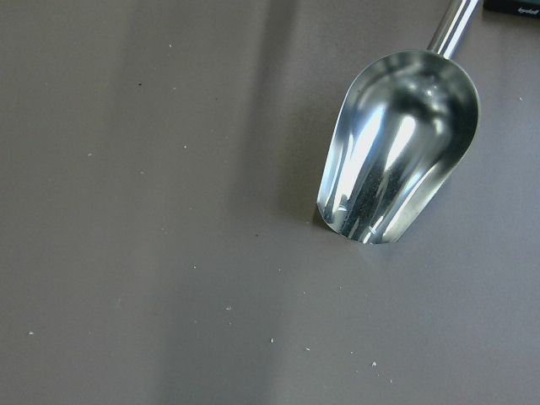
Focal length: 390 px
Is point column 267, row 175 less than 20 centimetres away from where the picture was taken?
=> No
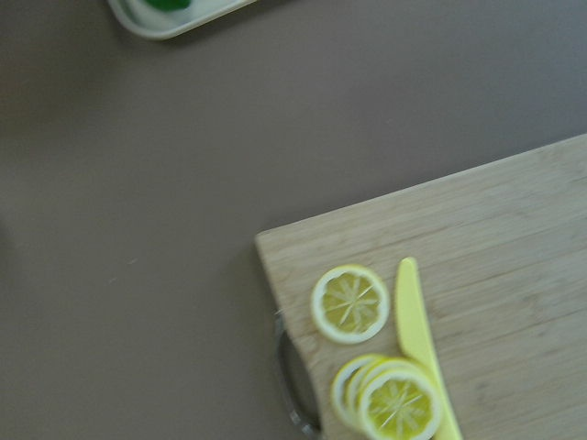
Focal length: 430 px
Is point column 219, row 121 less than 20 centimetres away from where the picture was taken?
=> No
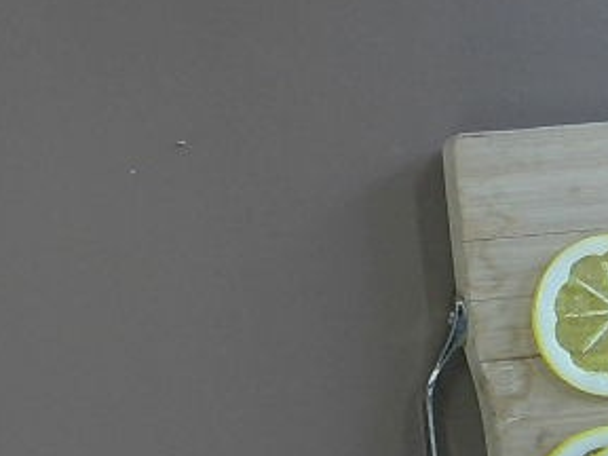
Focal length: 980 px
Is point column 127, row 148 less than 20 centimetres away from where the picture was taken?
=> No
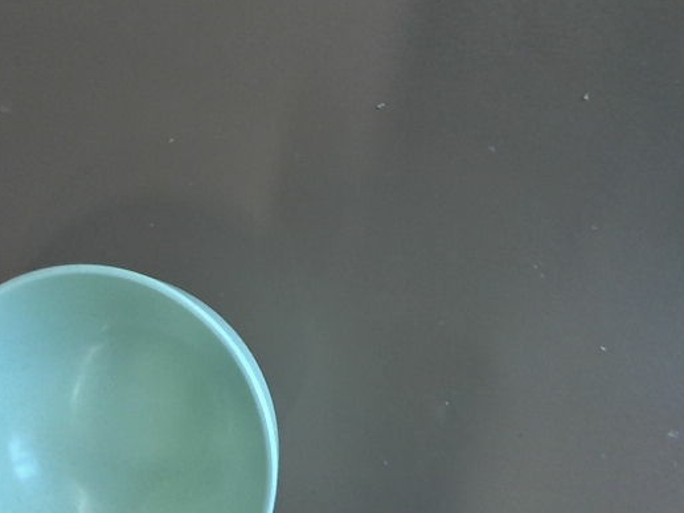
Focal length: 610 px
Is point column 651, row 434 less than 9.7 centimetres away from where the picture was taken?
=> No
